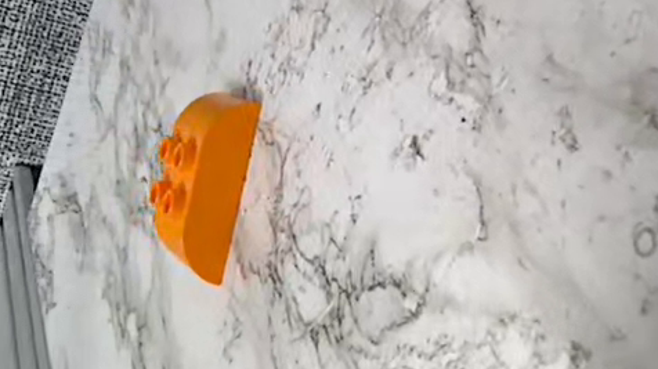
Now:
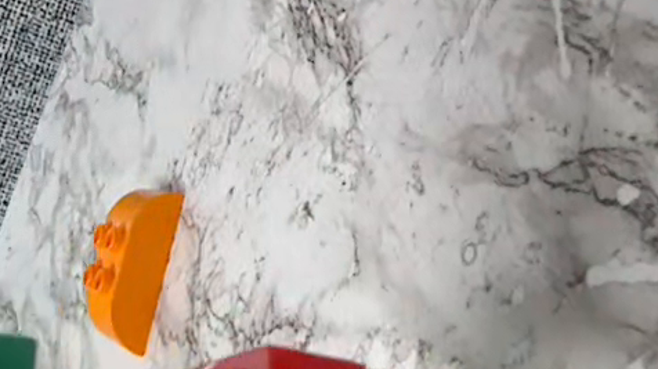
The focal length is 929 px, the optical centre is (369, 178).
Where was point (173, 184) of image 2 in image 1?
[248, 90]
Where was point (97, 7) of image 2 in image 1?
out of view
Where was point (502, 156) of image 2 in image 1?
out of view
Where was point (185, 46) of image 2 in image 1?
out of view
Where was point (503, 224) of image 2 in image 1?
out of view
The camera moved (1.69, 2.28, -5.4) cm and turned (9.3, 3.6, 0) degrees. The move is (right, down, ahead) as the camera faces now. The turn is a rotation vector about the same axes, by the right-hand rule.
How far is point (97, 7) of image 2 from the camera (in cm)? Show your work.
In image 1: out of view, so can't triangulate
Depth by eye ≈ 57.2 cm
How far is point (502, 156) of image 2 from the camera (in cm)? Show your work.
In image 1: out of view, so can't triangulate
Depth by eye ≈ 23.0 cm
